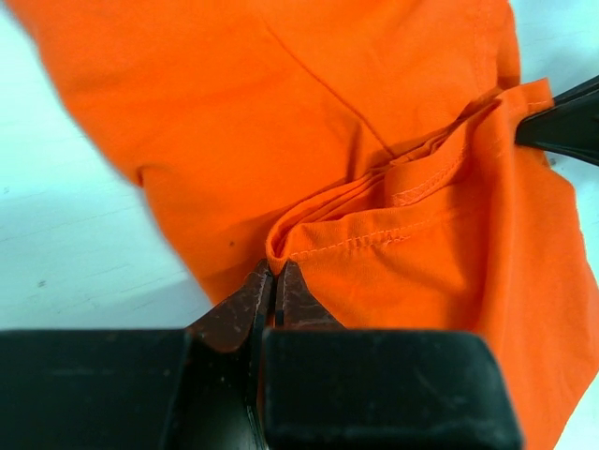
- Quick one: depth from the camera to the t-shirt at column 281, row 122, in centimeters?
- 15.3 cm
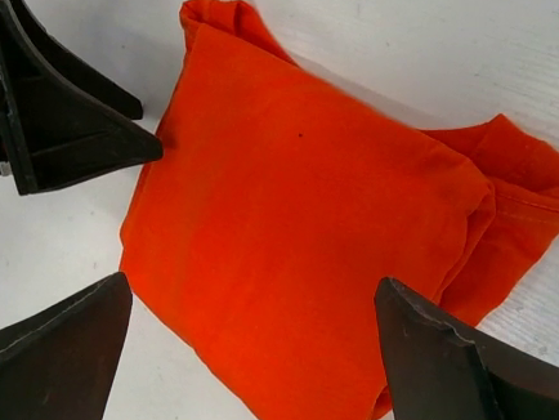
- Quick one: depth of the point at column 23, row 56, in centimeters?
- 25.2 cm
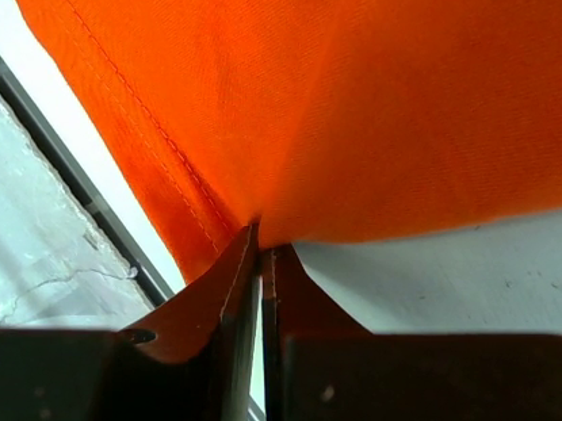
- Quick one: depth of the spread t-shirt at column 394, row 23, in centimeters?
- 8.6 cm
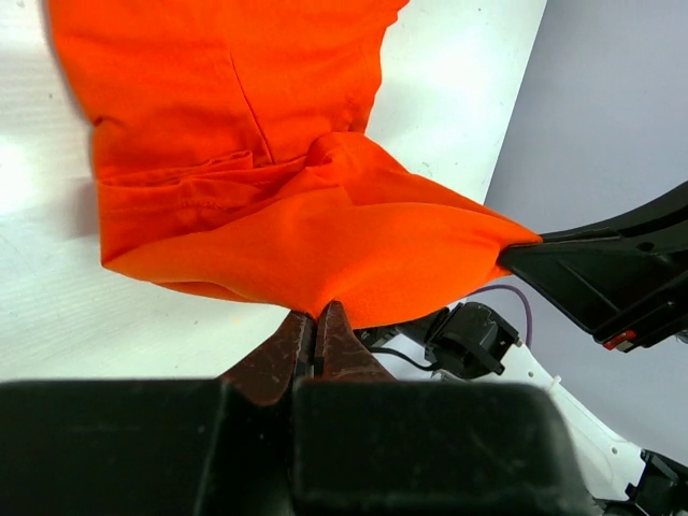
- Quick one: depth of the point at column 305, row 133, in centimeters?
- 29.4 cm
